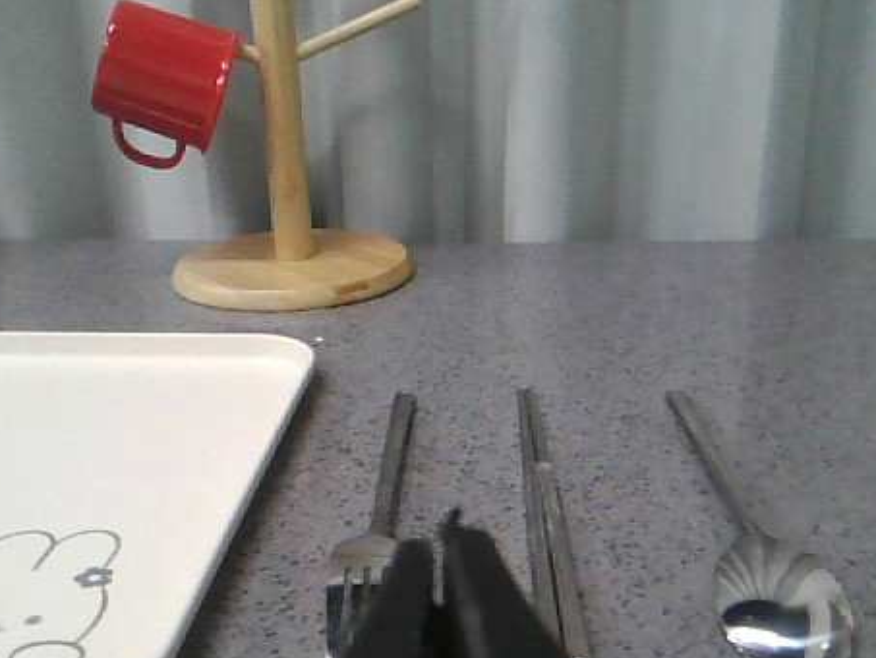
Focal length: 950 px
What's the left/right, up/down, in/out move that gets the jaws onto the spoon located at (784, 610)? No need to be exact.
Right by 97 millimetres / down by 95 millimetres / forward by 131 millimetres.

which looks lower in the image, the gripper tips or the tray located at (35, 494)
The gripper tips.

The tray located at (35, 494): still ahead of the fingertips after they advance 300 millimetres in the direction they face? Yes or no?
No.

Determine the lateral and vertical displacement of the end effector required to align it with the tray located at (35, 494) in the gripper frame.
Left by 146 millimetres / down by 101 millimetres.

